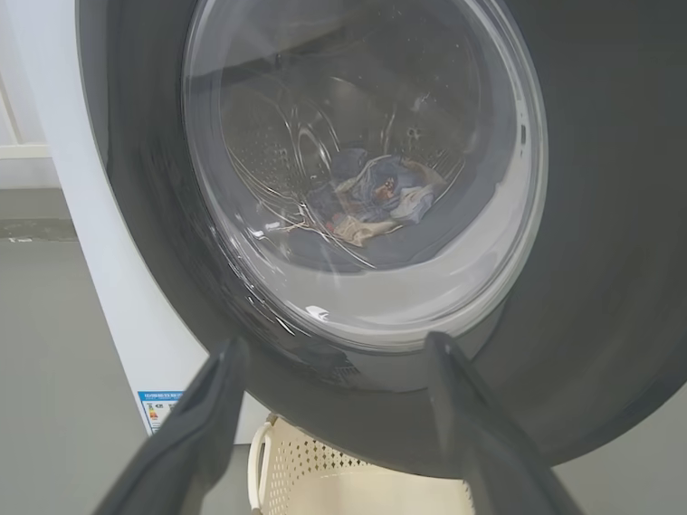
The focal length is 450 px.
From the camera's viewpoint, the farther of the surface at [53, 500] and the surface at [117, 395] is the surface at [117, 395].
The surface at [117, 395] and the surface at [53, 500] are 18.2 centimetres apart.
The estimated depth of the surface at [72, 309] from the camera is 93.3 centimetres.
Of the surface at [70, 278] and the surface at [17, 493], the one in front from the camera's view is the surface at [17, 493].
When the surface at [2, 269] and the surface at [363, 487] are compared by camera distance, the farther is the surface at [2, 269].
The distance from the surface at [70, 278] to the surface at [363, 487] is 85.8 centimetres.
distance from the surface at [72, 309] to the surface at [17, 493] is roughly 43.9 centimetres
